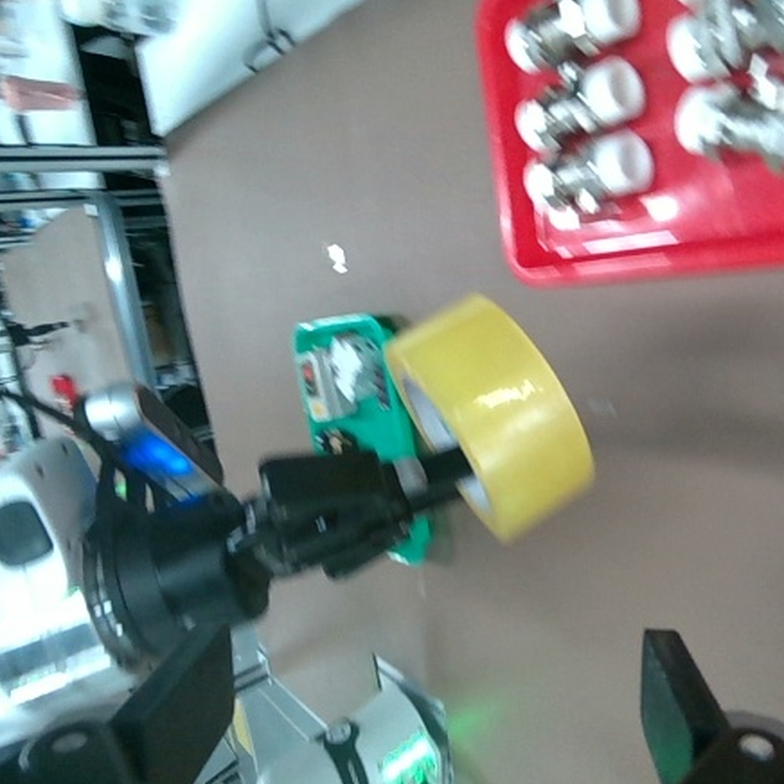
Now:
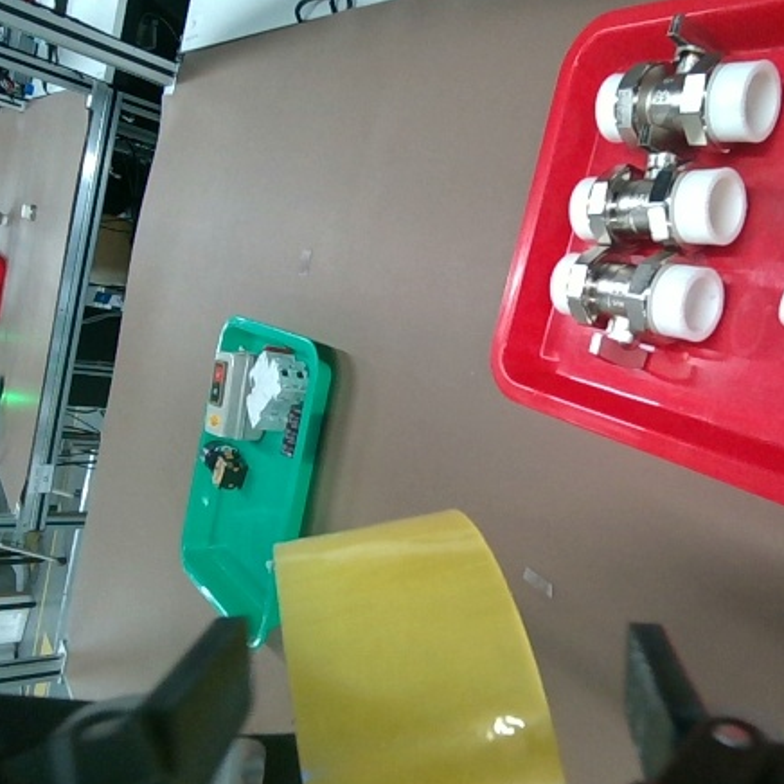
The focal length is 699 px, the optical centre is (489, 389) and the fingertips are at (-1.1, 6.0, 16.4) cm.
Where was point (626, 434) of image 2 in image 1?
[618, 271]
